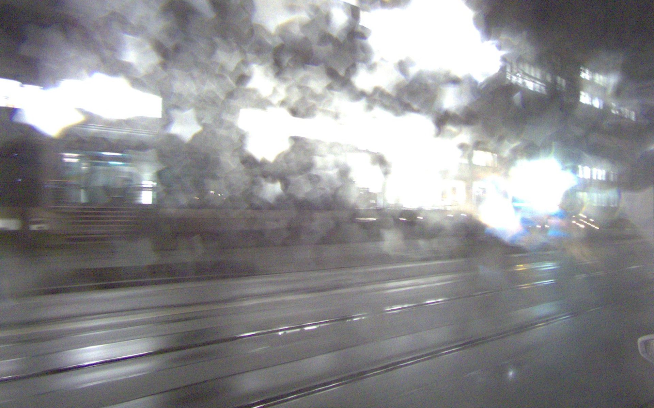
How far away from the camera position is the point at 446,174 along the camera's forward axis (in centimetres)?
3039

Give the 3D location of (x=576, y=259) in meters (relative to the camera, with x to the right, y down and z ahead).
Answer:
(7.98, 1.66, 10.82)

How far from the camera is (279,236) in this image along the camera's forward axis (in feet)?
46.0

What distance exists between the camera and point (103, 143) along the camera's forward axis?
15.9m

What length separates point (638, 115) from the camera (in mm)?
19187

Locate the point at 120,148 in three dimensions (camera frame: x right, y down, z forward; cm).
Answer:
(-1020, -273, 1640)

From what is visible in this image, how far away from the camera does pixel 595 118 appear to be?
15.8m

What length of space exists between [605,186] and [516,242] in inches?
1744

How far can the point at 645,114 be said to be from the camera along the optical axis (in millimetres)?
19073

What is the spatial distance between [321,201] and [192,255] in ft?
46.4

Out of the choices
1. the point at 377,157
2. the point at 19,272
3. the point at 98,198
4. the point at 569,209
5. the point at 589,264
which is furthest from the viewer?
the point at 377,157

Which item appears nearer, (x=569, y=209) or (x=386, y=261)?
(x=386, y=261)

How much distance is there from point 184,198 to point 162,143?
2.87 m

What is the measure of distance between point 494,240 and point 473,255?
267cm

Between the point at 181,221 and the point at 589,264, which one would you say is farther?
the point at 181,221

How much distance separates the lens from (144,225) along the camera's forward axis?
1686cm

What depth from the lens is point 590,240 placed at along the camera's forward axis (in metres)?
17.2

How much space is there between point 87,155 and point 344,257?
44.3 feet

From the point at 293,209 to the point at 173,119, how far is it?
8214mm

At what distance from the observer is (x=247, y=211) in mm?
19508

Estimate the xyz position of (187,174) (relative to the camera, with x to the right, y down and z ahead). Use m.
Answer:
(-9.82, -2.11, 23.18)

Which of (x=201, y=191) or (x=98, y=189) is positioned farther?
(x=201, y=191)

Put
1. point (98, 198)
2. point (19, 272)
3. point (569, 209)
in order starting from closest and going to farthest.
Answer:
1. point (19, 272)
2. point (98, 198)
3. point (569, 209)
